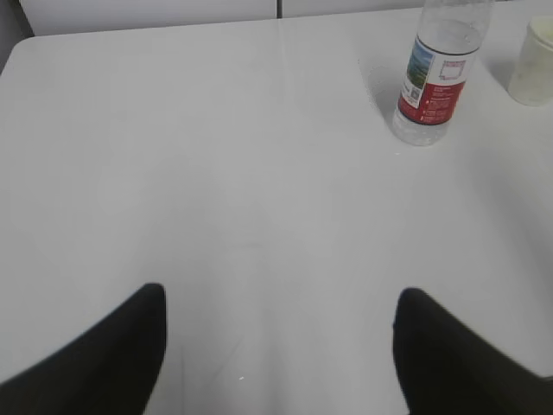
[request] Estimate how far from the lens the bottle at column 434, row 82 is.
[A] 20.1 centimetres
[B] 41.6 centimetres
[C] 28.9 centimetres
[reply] B
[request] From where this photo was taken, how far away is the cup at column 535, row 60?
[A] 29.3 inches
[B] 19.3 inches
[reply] B
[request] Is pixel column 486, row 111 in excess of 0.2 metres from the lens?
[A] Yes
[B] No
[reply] A
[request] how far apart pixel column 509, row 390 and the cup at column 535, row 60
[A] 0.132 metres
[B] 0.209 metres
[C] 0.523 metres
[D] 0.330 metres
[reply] C
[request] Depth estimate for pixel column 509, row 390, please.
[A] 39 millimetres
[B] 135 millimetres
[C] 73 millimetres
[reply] C
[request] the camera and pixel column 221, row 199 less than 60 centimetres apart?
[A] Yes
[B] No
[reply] A
